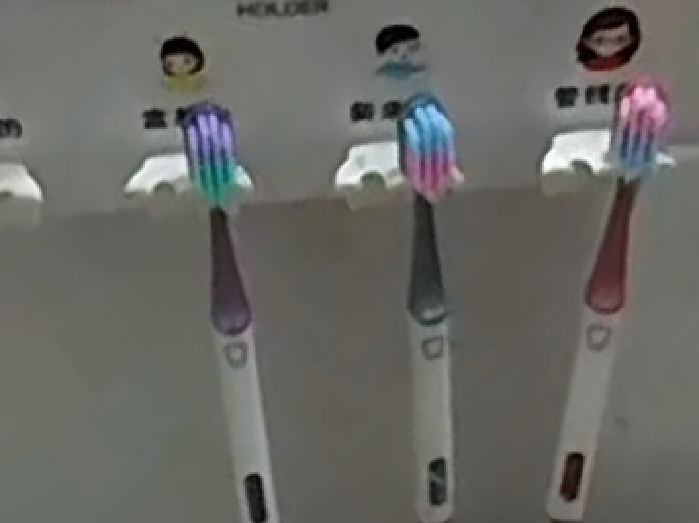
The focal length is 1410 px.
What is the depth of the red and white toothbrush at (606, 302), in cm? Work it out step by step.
Edges: (648, 81), (567, 522)
Actual span parallel to the image plane ≈ 14.9 cm
Apparent span = √((648 − 567)² + (522 − 81)²) = 448 px
Depth = focal length × actual span / apparent span = 1410 × 14.9 / 448 = 46.9 cm
